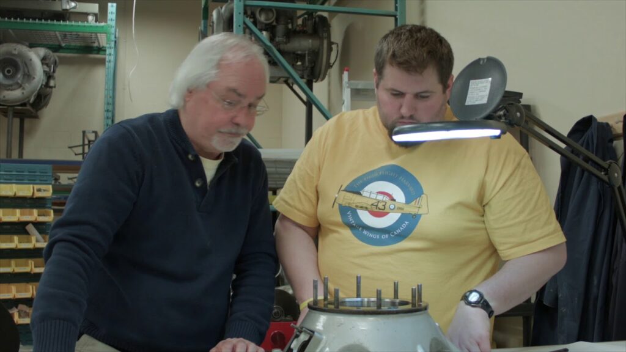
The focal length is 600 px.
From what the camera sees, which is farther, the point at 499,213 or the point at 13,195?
the point at 13,195

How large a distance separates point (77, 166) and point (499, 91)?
3841 mm

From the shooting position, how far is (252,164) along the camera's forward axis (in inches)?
52.1

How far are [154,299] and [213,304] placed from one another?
0.12 meters

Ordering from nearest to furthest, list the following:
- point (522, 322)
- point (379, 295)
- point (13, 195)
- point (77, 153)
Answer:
1. point (379, 295)
2. point (522, 322)
3. point (13, 195)
4. point (77, 153)

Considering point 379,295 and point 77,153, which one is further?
point 77,153

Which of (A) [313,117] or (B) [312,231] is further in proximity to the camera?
(A) [313,117]

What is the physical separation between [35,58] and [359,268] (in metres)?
4.19

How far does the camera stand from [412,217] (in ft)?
4.13

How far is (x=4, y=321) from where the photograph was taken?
53.2 inches

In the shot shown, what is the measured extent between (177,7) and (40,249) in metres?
3.38

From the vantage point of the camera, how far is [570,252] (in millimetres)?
1761

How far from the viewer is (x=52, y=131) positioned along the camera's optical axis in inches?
232

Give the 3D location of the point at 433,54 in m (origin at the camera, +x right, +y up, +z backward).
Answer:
(0.26, 0.26, -1.27)

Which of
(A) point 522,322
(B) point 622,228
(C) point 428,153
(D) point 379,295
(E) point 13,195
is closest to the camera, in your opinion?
(D) point 379,295

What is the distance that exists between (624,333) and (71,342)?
4.34ft

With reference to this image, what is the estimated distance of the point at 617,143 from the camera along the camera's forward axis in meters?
1.78

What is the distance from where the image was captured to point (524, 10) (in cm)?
226

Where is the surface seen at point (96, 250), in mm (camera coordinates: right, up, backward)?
(-373, -129, -1035)

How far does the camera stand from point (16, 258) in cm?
352

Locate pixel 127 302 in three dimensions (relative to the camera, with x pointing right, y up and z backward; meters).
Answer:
(-0.35, -0.24, -1.13)

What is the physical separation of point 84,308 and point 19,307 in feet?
9.35

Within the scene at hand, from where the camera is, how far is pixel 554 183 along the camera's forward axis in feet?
6.92
